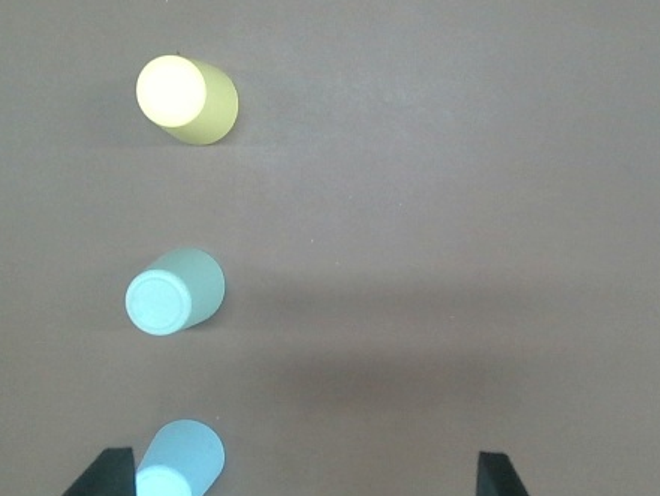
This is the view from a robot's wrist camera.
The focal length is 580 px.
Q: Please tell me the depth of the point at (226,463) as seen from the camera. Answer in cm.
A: 59.1 cm or so.
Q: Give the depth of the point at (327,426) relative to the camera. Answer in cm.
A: 58.1 cm, roughly.
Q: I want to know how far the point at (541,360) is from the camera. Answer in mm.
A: The point at (541,360) sits about 561 mm away.
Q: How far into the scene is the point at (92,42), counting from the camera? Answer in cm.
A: Roughly 54.9 cm.
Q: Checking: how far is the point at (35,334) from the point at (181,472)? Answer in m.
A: Roughly 0.212 m in a straight line.
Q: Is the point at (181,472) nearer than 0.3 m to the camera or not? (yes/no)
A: no
